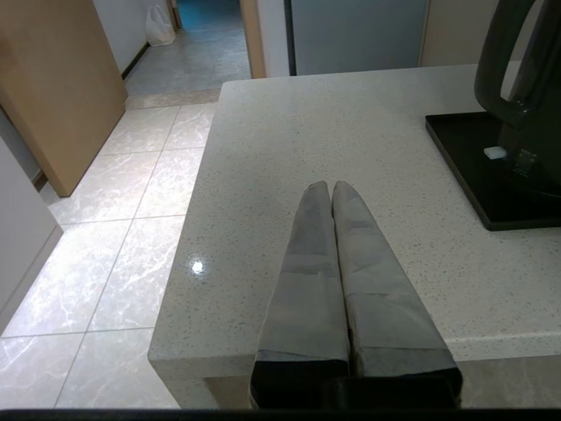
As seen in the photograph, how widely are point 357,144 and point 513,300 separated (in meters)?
0.310

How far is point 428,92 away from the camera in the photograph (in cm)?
68.2

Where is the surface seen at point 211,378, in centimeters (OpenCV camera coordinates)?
(-6.5, 15.8, 35.8)

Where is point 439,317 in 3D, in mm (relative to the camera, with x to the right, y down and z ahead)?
(145, 97, 338)

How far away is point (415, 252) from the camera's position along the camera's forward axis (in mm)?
400

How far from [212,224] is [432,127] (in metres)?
0.352

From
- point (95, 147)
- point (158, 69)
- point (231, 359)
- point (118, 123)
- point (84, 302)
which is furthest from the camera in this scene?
point (158, 69)

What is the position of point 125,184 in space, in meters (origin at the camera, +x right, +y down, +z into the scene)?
(-0.842, -0.142, 2.113)

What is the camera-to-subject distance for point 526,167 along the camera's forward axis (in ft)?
1.381

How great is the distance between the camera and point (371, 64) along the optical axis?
1.818m

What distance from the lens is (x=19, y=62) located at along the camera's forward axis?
1.746 m

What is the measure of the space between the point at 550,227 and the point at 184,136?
2.333m

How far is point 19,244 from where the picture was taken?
1554 mm

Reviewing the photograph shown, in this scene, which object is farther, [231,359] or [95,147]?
[95,147]

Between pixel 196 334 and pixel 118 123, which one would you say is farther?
pixel 118 123

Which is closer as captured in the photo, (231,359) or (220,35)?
(231,359)

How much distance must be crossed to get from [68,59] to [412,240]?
2.369 m

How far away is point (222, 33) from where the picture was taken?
4194mm

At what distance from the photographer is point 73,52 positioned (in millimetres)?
2237

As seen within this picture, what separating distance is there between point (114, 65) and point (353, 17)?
6.203 feet

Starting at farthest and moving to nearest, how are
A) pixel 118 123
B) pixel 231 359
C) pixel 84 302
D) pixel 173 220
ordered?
pixel 118 123, pixel 173 220, pixel 84 302, pixel 231 359

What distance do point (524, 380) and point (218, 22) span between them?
4.627m

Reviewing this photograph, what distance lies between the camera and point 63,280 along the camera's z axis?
5.230 ft
